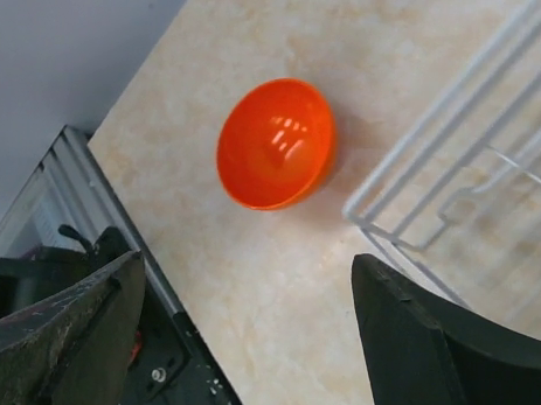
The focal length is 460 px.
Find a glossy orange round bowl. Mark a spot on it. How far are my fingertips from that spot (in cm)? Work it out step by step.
Where the fingertips would meet: at (248, 259), depth ~ 14.9 cm
Glossy orange round bowl: at (277, 138), depth ~ 41.0 cm
Forward = object depth - fingertip depth = 41.0 - 14.9 = 26.1 cm
Right of the fingertips ~ 1.9 cm
Down from the fingertips ~ -7.3 cm
Straight-line distance = sqrt(forward**2 + right**2 + down**2) = sqrt(26.1**2 + 1.9**2 + (-7.3)**2) = 27.2 cm
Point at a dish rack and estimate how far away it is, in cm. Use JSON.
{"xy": [500, 204], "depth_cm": 32.0}
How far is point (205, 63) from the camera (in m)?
0.53
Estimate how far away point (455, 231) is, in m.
0.33
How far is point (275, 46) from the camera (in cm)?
47.4
